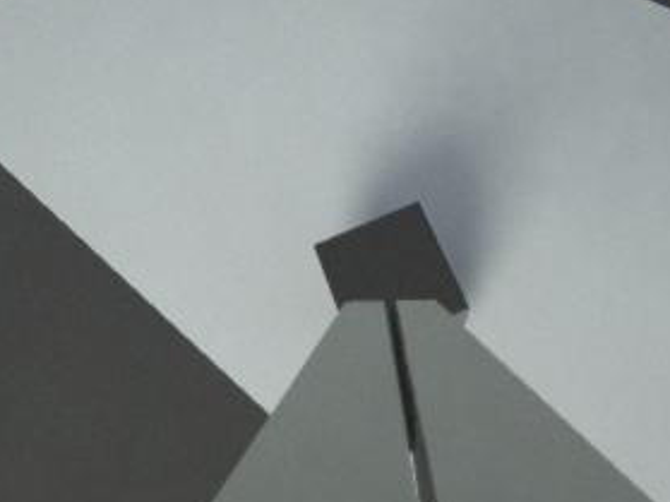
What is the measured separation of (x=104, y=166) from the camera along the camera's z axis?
0.797 feet

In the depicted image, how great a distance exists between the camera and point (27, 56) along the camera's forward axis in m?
0.267

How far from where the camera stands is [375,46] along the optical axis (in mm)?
235

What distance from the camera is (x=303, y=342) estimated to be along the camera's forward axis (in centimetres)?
21.0

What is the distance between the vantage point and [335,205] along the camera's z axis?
0.724ft

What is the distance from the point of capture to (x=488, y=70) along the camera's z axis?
0.733 ft

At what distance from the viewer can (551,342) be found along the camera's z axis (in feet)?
0.642

